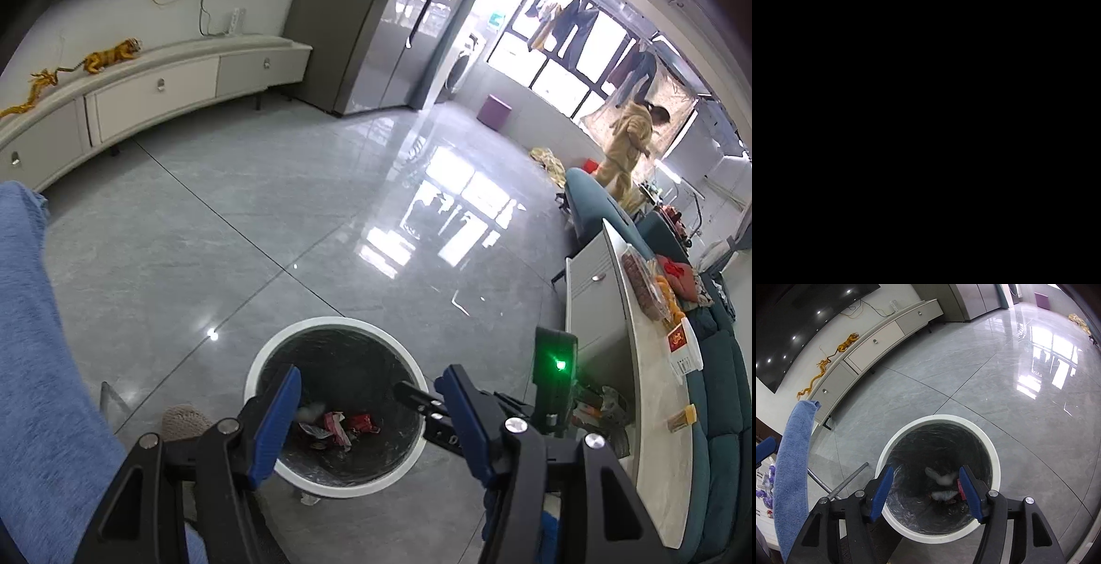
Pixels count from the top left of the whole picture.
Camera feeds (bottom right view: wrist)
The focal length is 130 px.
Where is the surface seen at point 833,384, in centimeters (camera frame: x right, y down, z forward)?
(-83.2, -44.1, 91.6)

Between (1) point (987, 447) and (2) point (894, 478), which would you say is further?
(2) point (894, 478)

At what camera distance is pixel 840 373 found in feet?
2.956

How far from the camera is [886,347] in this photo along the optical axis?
1.029 m

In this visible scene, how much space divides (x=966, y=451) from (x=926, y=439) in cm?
10.4

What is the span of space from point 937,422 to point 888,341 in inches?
46.63

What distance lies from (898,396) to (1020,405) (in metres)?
0.692

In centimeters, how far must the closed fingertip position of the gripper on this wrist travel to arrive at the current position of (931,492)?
27.6

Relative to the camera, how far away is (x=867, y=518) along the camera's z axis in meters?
0.060

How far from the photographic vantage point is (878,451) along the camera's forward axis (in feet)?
2.256

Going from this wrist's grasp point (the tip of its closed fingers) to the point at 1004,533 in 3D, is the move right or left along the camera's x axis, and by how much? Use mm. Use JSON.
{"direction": "right", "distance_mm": 37}

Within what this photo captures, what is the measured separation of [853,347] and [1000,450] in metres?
1.294

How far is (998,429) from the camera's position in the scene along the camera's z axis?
1.539 ft

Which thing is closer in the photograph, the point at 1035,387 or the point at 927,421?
the point at 927,421

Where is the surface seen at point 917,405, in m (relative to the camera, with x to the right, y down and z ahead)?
(-0.047, -0.158, 0.712)

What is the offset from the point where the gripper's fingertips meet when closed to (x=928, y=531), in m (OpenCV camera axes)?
(0.003, 0.136, 0.059)

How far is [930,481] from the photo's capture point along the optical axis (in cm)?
39.1

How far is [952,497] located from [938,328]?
1.609 m

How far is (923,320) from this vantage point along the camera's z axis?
101.5 cm

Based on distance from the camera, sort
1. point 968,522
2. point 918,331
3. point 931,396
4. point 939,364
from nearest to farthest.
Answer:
1. point 968,522
2. point 931,396
3. point 939,364
4. point 918,331

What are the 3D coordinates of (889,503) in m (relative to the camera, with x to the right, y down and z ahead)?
(-0.077, 0.148, 0.246)

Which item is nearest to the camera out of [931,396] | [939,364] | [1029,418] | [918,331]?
[1029,418]

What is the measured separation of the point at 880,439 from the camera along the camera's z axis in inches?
28.30

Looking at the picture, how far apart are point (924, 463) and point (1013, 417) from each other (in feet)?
1.323

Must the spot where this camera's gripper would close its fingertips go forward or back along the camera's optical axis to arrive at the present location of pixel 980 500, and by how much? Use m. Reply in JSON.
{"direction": "back", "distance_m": 0.060}

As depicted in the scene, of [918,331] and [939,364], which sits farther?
[918,331]

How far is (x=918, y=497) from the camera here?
0.335 metres
